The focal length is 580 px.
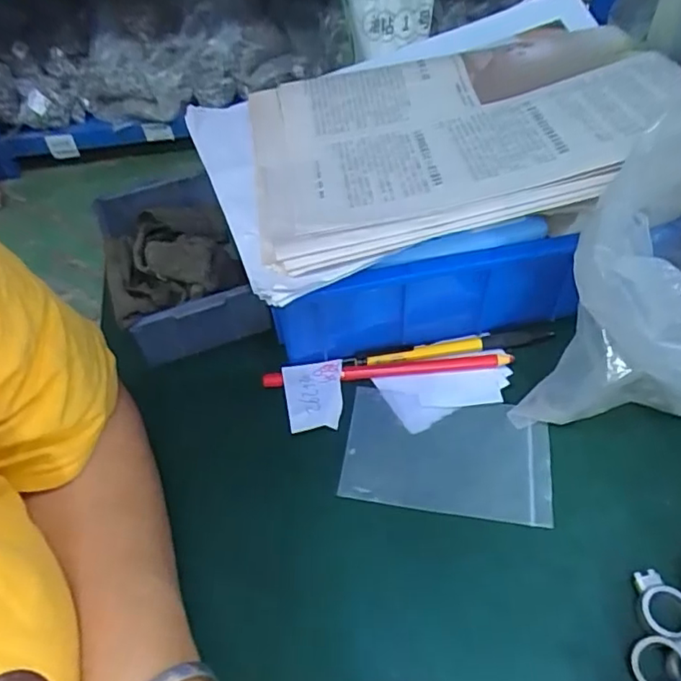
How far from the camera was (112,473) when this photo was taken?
0.935ft

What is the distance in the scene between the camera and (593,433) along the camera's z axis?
1.175 feet

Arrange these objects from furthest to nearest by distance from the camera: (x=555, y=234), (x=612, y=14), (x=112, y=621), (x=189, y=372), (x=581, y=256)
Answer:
(x=612, y=14)
(x=189, y=372)
(x=555, y=234)
(x=581, y=256)
(x=112, y=621)

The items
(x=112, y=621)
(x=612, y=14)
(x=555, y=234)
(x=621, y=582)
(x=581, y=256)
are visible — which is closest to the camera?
(x=112, y=621)

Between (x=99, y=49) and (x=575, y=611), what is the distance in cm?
266.1

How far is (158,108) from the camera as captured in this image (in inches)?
92.53

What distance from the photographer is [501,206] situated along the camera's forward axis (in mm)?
320

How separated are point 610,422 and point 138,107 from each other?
7.992 feet

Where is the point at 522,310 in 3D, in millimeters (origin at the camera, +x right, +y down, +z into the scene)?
(125, -21, 393)

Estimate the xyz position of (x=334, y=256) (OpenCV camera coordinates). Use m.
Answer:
(-0.003, -0.047, 0.324)

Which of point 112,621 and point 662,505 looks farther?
point 662,505

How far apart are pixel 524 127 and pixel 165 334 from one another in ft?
0.87

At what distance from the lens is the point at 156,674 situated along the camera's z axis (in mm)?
222

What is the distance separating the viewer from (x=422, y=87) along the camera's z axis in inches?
17.58

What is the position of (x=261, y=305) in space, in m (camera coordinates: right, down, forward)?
(-0.054, -0.024, 0.402)

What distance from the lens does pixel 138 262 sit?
410 millimetres

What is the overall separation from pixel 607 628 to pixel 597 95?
30.7 centimetres

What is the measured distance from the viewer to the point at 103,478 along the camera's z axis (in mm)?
279

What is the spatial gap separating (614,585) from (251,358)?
26.3 centimetres

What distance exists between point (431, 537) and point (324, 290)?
0.500 ft

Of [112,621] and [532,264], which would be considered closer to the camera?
[112,621]

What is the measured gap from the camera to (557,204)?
32.0 cm

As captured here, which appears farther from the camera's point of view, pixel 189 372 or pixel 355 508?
pixel 189 372
